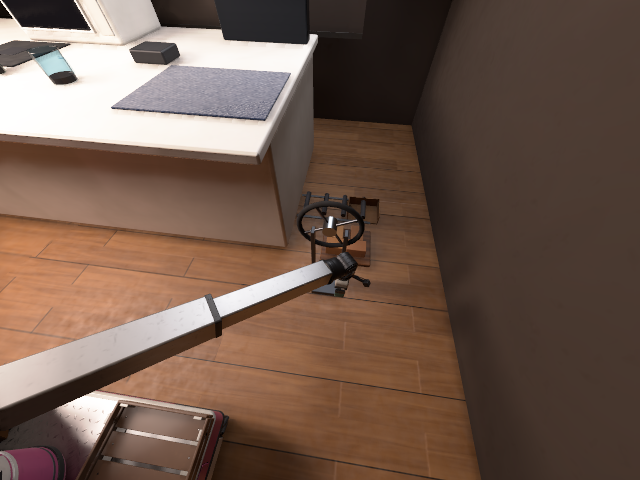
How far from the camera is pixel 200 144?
0.785 m

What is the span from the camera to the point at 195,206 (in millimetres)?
1324

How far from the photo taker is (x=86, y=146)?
32.55 inches

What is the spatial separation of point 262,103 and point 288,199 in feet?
1.817

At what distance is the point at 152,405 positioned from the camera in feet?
2.636

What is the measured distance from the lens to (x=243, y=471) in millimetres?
926

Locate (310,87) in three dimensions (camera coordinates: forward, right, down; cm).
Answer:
(170.2, -6.9, -110.6)

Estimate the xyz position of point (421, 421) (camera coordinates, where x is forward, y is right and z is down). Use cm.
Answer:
(102.6, 44.4, 79.4)

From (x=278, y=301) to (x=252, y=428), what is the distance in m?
0.715

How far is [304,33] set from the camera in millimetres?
1405

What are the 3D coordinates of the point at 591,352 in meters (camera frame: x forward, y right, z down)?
(0.590, 0.683, 0.283)

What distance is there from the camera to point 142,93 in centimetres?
98.7

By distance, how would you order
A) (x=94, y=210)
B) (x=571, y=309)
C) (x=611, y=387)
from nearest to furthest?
(x=611, y=387) → (x=571, y=309) → (x=94, y=210)

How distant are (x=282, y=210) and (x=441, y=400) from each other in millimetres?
1194

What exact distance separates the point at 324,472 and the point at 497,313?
0.931 m

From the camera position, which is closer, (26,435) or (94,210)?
(26,435)

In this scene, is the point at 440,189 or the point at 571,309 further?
the point at 440,189

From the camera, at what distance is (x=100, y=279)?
4.647 ft

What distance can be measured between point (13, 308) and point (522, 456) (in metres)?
2.436

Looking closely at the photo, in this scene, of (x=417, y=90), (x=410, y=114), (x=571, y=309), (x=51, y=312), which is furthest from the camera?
(x=410, y=114)

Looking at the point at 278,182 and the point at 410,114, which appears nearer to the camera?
the point at 278,182

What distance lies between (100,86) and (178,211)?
634mm

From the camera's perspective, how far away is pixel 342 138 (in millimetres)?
2388
